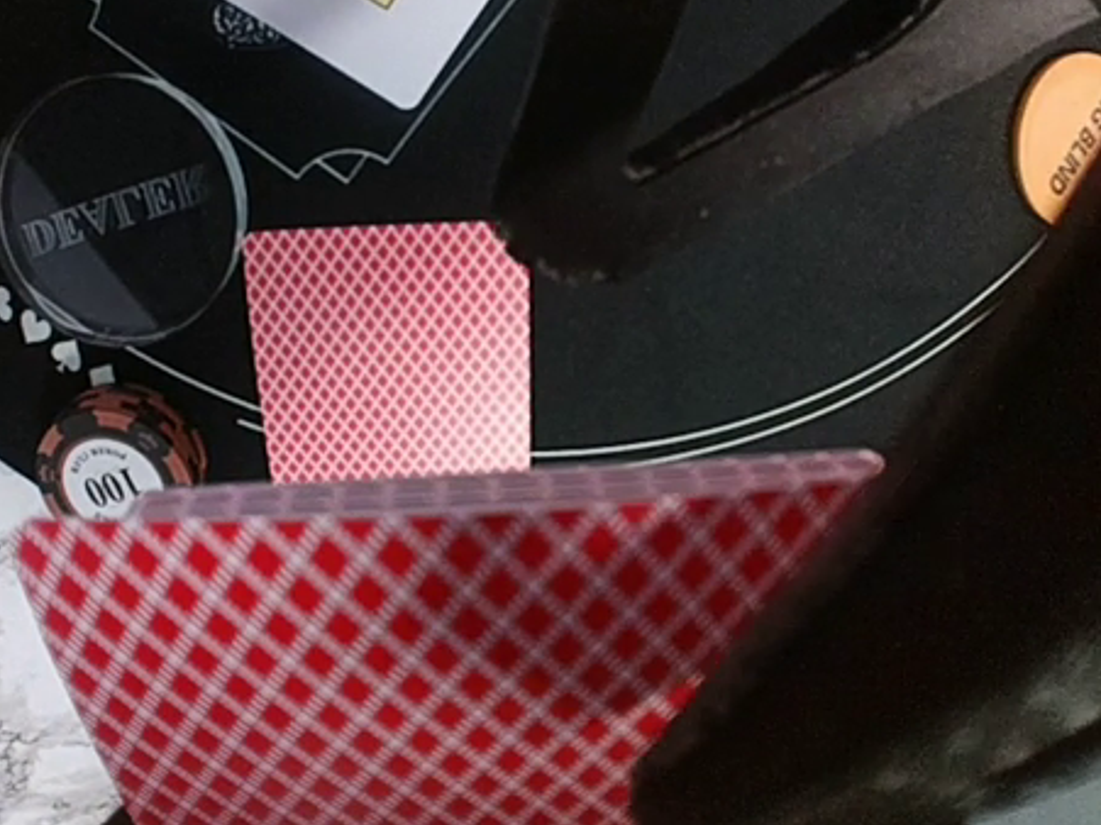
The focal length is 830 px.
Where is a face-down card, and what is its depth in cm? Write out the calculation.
Pixel: (386, 347)
Edges: (255, 359), (530, 342)
Apparent size = √((530 − 255)² + (359 − 342)²) = 276 px
Real size ≈ 6.4 cm
Depth = focal length × real size ÷ apparent size = 830 × 6.4 ÷ 276 = 19.2 cm
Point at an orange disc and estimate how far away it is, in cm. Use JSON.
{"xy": [1072, 133], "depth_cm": 18.2}
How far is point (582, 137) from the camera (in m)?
0.079
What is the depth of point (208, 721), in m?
0.048
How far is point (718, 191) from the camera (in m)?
0.086
